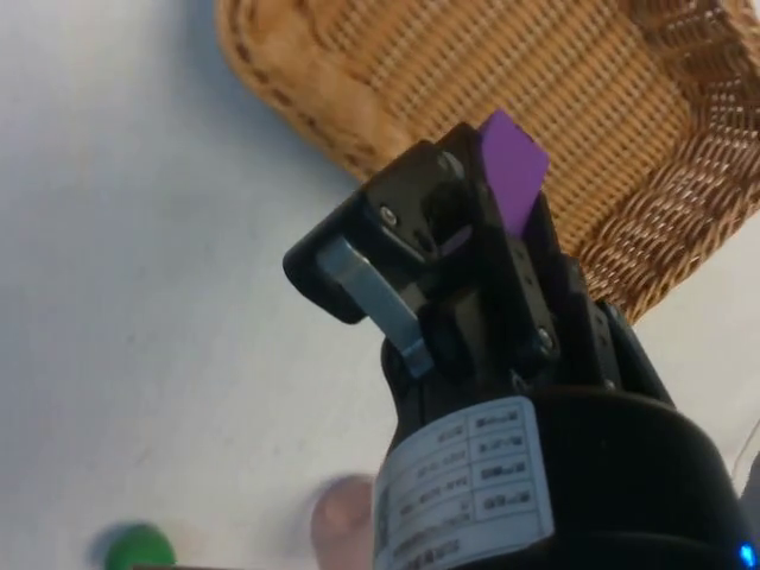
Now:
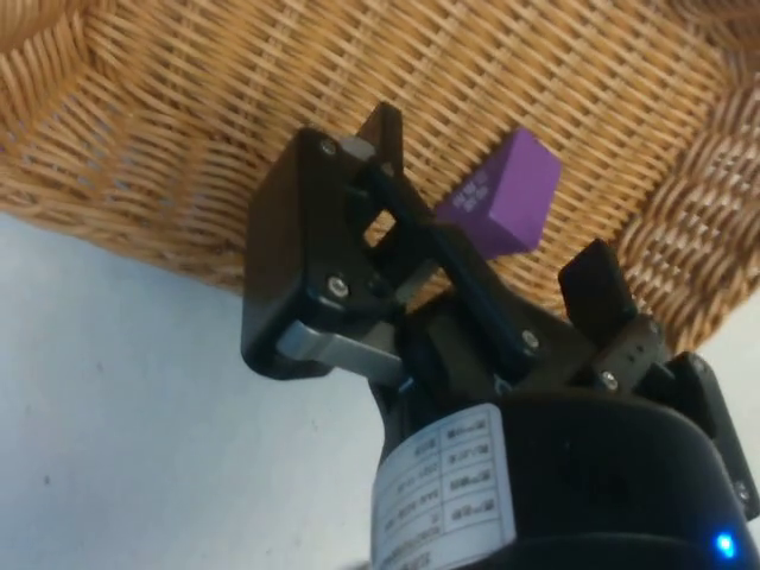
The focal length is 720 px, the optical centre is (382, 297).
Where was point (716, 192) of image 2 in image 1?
[673, 201]
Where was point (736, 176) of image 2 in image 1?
[689, 191]
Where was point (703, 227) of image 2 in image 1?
[662, 224]
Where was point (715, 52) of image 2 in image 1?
[686, 104]
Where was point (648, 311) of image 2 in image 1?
[615, 279]
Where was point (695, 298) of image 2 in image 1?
[651, 272]
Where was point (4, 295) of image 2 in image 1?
[162, 166]
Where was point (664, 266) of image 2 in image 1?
[631, 249]
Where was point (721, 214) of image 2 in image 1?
[675, 216]
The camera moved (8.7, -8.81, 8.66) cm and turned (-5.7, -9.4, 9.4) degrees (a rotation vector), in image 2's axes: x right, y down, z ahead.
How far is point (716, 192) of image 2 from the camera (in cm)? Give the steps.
In image 1: (673, 201)
Lens distortion: small
Without the rotation = (673, 201) rotated by (5.7, 9.4, -9.4) degrees = (801, 53)
Shift in y = 53 - 192 = -139 px
Pixels from centre = 53 - 297 = -244 px
Depth = (focal length · move down - pixels from centre · move ahead) / shift = (720 · (-8.81) - (-244) · 8.66) / (-139) = (-6343.2 - (-2113.04)) / (-139) = -4230.16 / (-139) = 30.4 cm
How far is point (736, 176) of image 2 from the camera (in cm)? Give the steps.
In image 1: (689, 191)
Lens distortion: small
Without the rotation = (689, 191) rotated by (5.7, 9.4, -9.4) degrees = (819, 38)
Shift in y = 38 - 176 = -138 px
Pixels from centre = 38 - 297 = -259 px
Depth = (focal length · move down - pixels from centre · move ahead) / shift = (720 · (-8.81) - (-259) · 8.66) / (-138) = (-6343.2 - (-2242.94)) / (-138) = -4100.26 / (-138) = 29.7 cm
